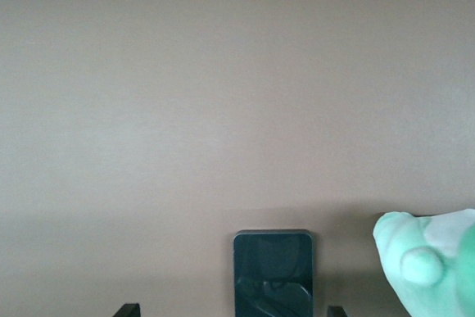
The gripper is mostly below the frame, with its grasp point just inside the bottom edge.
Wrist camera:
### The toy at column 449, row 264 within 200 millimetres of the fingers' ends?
yes

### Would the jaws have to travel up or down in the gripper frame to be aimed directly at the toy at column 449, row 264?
up

